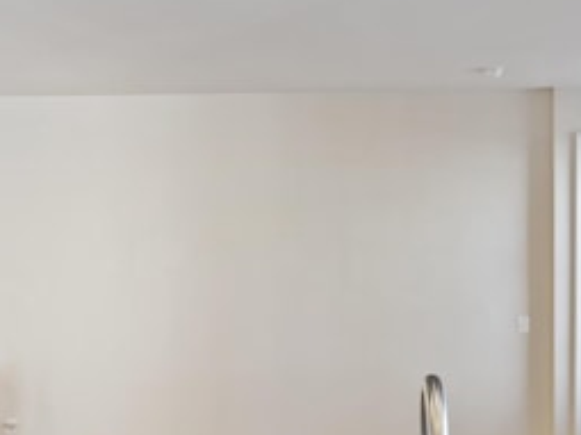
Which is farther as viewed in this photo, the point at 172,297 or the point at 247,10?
the point at 172,297

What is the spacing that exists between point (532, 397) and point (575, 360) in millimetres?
380

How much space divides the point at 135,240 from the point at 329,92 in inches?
63.6

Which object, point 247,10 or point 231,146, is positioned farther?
point 231,146

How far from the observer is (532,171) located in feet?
18.2

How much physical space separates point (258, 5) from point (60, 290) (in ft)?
8.77

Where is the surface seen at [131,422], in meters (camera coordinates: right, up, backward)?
(-1.06, -1.37, -5.69)

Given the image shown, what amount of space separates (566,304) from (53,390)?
3.42 metres

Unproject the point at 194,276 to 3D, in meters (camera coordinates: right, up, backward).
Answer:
(-0.63, -0.40, -5.72)

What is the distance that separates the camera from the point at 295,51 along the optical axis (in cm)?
479

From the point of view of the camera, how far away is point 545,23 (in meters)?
4.22

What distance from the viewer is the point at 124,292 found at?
5.77m

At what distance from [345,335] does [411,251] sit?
2.32 ft

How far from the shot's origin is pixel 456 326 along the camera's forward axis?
5.51m

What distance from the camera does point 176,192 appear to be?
5.77 metres

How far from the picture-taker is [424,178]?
562 cm

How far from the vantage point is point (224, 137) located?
5789mm

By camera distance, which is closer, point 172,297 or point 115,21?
point 115,21

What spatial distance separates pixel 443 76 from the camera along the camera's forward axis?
5.23 metres

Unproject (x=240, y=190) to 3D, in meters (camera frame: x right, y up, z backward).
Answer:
(-0.33, 0.17, -5.74)

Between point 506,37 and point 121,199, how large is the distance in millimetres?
2744
